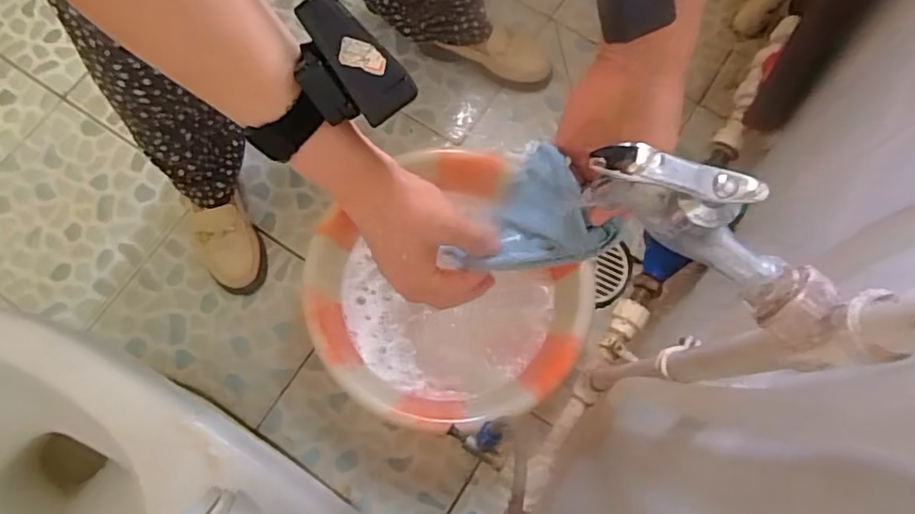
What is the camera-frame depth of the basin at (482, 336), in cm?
86.5
